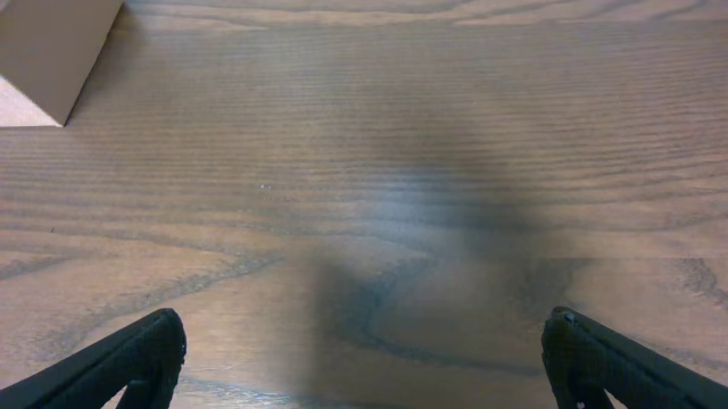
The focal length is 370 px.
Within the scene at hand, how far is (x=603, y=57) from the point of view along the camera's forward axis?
9.86 inches

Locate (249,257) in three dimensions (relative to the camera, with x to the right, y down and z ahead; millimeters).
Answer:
(-58, 29, 193)

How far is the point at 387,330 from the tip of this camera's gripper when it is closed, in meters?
0.084

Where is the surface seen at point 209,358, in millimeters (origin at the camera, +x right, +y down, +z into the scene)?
(-70, 73, 171)

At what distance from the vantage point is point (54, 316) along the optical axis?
182mm

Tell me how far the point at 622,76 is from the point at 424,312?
20.8cm

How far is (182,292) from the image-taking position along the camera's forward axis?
18.6 cm

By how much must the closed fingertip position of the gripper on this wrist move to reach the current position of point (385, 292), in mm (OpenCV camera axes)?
(12, 9, 88)

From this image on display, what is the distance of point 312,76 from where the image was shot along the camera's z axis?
0.251m

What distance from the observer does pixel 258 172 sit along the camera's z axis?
0.217m

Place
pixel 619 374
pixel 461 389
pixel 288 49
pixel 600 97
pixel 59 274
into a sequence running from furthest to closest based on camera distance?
pixel 288 49
pixel 600 97
pixel 59 274
pixel 461 389
pixel 619 374

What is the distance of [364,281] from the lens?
0.608 ft

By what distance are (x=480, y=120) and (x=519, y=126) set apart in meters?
0.024

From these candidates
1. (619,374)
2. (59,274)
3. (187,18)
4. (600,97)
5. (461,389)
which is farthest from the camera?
(187,18)

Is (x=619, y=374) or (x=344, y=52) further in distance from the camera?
(x=344, y=52)

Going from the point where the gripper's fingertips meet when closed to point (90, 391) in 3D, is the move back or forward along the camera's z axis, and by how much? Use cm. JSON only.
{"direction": "back", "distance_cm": 3.0}

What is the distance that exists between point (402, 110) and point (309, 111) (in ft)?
0.193

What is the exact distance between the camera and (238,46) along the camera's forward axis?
26.8 centimetres

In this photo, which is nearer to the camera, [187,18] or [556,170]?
[556,170]

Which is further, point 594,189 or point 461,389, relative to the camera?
point 594,189

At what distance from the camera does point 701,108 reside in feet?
0.746

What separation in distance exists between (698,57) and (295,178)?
28.1 cm

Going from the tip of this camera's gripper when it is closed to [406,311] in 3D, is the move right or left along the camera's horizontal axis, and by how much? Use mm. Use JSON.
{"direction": "right", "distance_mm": 22}

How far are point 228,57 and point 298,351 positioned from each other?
0.207 meters

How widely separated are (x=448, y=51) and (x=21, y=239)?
286 mm

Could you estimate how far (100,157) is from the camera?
0.742 ft

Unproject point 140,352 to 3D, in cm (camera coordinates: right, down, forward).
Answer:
(-4.7, 3.2, 7.8)
